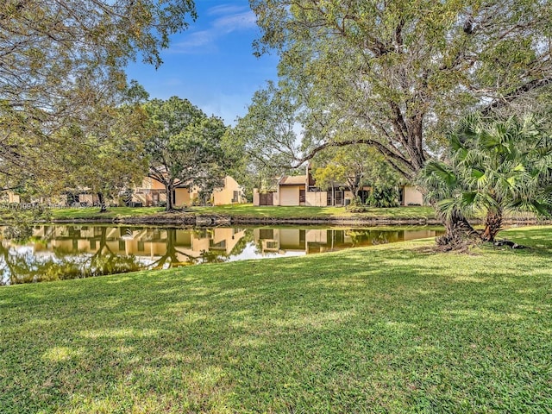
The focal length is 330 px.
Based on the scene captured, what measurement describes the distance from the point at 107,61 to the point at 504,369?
274 inches

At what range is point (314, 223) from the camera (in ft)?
74.2

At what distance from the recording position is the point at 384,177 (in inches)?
1011

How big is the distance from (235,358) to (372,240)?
12.5 meters

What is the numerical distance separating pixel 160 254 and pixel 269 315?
952cm

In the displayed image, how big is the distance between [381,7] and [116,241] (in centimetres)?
1398

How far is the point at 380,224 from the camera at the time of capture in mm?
21016

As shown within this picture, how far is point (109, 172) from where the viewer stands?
24.6 ft

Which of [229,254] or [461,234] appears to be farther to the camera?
[229,254]

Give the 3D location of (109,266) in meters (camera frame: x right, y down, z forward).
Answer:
(-5.17, 1.84, 10.17)

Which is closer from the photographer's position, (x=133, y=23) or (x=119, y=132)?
(x=133, y=23)

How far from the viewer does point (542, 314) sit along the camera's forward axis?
3.57 metres

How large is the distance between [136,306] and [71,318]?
2.55 ft

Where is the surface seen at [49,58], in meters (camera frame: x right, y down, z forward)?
(-3.98, -2.61, 5.73)

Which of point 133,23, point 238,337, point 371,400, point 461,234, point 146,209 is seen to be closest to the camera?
point 371,400

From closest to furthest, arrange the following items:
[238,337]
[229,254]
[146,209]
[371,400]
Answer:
1. [371,400]
2. [238,337]
3. [229,254]
4. [146,209]

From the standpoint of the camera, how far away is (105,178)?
790 cm

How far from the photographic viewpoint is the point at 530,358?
2643 mm

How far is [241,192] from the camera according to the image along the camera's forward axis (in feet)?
142

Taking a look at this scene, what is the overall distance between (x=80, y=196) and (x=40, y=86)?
3398 centimetres

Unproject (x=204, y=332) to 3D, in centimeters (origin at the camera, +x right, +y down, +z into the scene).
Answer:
(-74, 130, 337)

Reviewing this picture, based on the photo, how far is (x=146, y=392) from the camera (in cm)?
233

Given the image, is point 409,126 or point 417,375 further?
point 409,126
